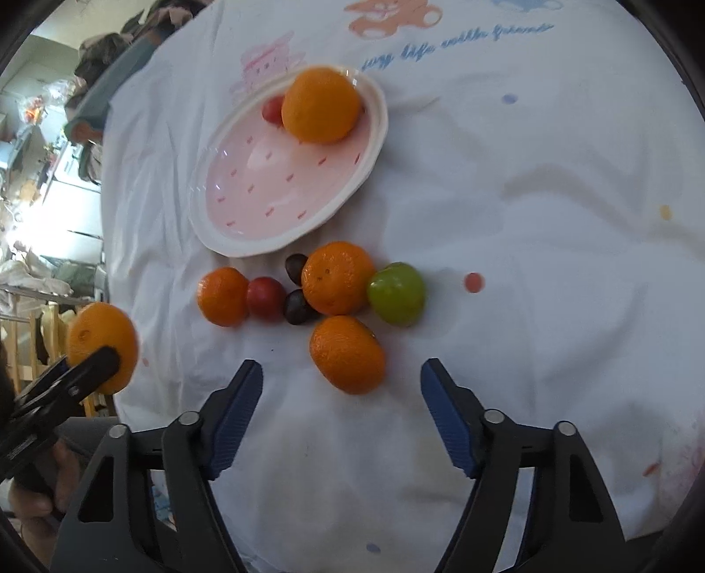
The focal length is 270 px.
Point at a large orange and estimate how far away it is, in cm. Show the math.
Pixel: (336, 275)
Endpoints: (327, 314), (346, 242)
Size in the image = √((346 − 327)² + (314 − 242)²) = 74 px
Actual size ≈ 4.2 cm
Distance = focal length × actual size / size in the image = 270 × 4.2 / 74 = 15.3 cm
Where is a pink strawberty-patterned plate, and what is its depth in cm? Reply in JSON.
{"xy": [263, 190], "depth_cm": 22.2}
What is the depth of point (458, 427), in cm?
7.3
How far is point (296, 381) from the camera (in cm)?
17.0
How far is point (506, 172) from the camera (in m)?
0.13
